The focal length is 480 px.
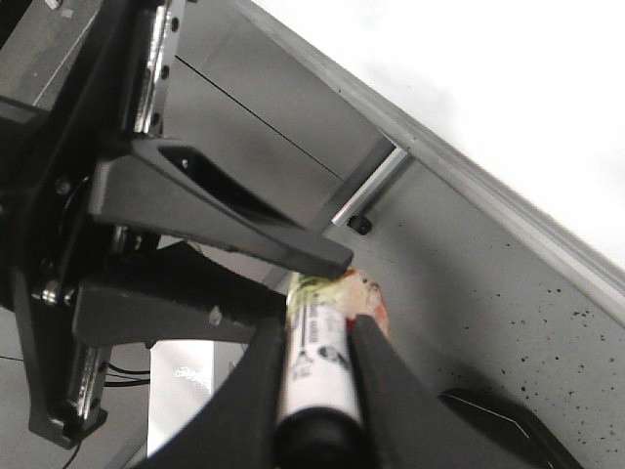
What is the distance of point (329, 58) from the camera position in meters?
0.345

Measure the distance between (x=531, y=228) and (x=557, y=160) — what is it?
0.112 feet

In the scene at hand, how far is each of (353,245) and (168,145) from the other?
132.2 centimetres

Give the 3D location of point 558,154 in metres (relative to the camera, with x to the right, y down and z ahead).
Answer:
(0.095, -0.027, 0.189)

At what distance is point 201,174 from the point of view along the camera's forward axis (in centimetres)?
15.4

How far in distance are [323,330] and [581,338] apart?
1082 mm

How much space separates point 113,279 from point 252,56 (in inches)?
36.81

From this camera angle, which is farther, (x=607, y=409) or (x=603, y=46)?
(x=607, y=409)

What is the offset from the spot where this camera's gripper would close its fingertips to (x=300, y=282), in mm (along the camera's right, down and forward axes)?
(-5, -15, 22)

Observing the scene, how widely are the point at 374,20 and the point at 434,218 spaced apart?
107.7cm

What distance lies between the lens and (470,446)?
65 millimetres

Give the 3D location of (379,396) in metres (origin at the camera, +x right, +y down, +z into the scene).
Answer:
(0.010, 0.028, 0.080)

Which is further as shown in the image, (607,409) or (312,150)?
(312,150)

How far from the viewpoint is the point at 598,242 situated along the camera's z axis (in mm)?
185

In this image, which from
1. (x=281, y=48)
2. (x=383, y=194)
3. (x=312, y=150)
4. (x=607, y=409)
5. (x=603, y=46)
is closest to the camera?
(x=603, y=46)

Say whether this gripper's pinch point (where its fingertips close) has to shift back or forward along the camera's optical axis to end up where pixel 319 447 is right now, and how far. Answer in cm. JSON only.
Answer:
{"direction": "back", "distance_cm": 4.2}

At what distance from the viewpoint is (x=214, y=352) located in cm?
50.1

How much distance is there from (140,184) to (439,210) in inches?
48.34

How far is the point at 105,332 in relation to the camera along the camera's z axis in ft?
0.518

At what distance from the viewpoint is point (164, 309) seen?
0.151m

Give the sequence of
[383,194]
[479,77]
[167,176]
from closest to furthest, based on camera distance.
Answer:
[167,176]
[479,77]
[383,194]

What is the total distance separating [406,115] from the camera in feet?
0.913

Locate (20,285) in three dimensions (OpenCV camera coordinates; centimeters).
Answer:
(-9.2, 1.9, 14.9)

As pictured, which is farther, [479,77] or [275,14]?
[275,14]

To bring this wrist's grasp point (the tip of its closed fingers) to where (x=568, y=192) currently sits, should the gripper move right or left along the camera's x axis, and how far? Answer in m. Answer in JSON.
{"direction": "right", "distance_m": 0.099}

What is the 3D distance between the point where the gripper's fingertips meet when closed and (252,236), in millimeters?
40

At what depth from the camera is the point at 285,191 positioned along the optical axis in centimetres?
129.6
